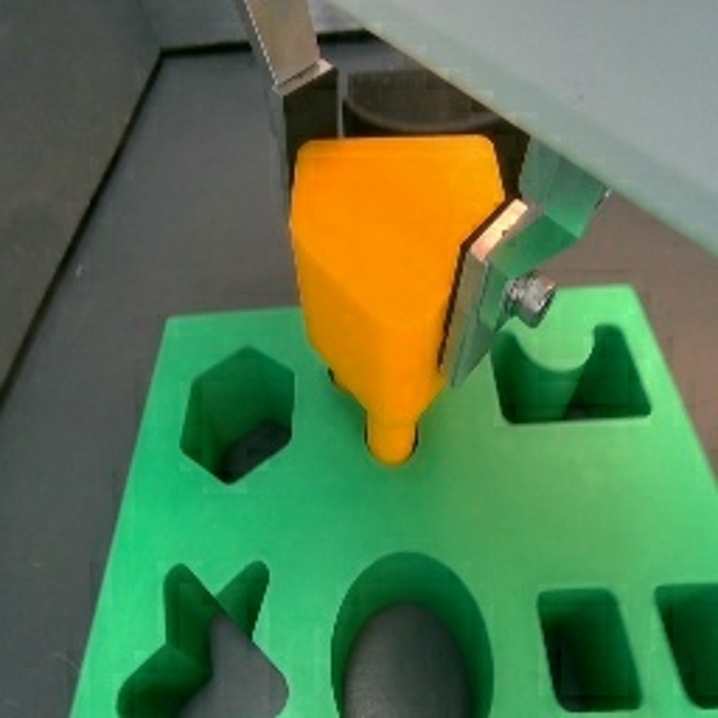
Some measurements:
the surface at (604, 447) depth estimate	17 cm
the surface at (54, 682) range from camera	19 cm
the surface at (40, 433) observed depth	25 cm
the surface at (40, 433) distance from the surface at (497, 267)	27 cm
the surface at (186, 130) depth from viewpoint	40 cm
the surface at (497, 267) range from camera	10 cm
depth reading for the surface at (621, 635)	14 cm
